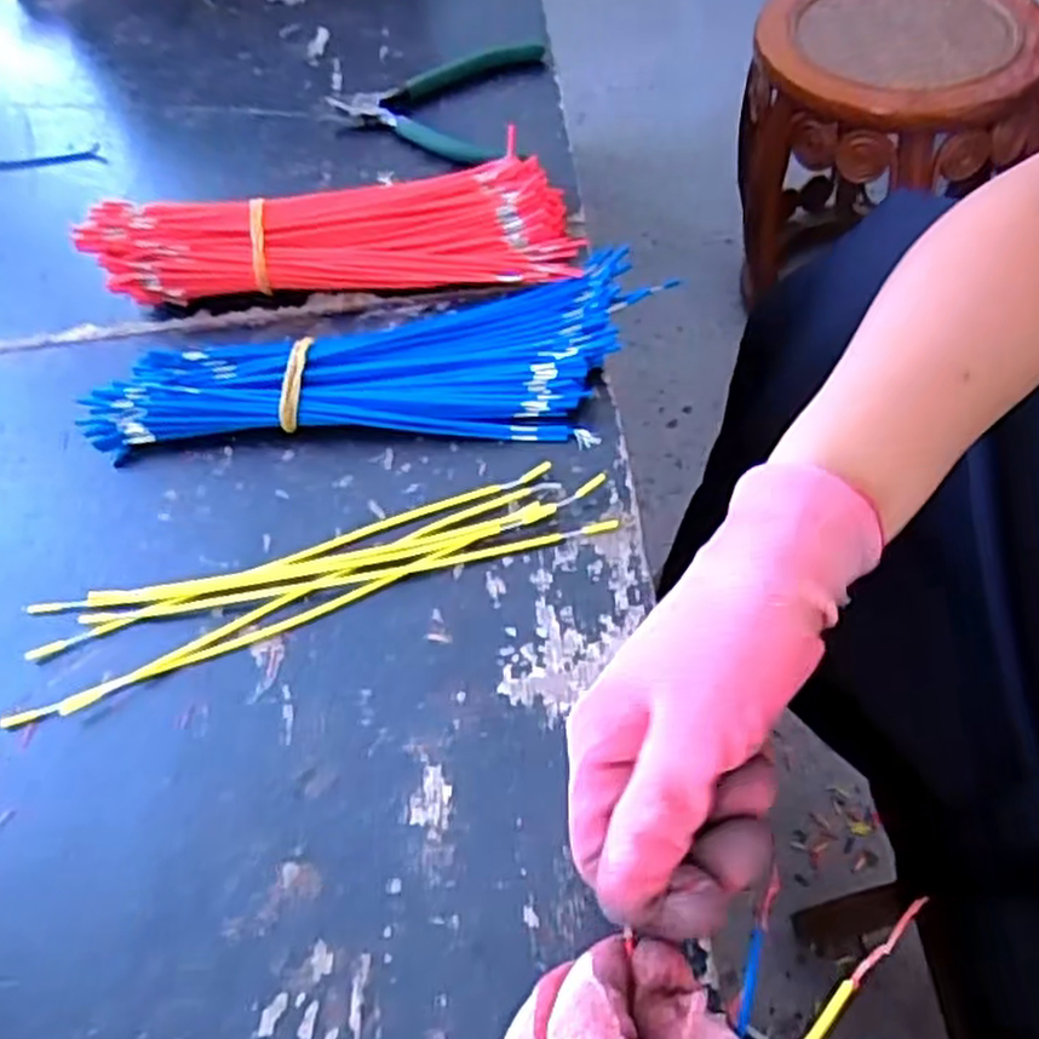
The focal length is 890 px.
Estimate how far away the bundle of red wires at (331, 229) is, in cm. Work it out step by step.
Opposite edges: (101, 271), (567, 213)
True size ≈ 25.9 cm
Apparent size = sqrt((567 - 101)^2 + (271 - 213)^2) = 470 px
Distance from the camera = focal length * true size / apparent size = 890 * 25.9 / 470 = 49.0 cm
